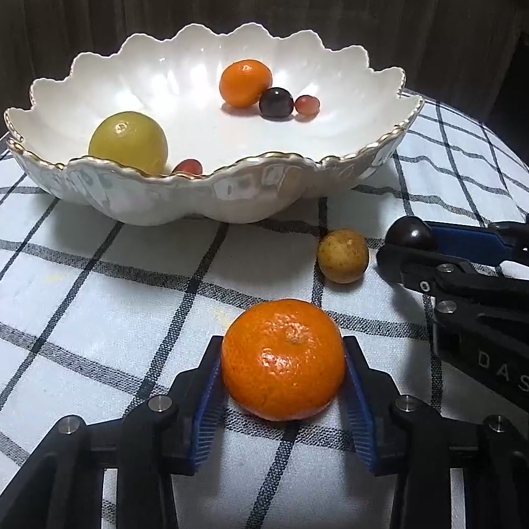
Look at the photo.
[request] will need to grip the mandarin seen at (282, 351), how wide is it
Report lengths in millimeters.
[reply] I'd estimate 41 mm.
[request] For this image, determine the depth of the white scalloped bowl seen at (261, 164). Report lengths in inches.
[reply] I'd estimate 3.9 in.
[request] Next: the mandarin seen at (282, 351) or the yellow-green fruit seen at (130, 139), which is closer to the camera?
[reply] The nearer one is the mandarin.
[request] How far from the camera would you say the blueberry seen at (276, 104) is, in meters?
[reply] It's 0.233 m away.
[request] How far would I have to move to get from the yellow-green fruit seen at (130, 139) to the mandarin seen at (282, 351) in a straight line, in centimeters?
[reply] About 13.4 cm.
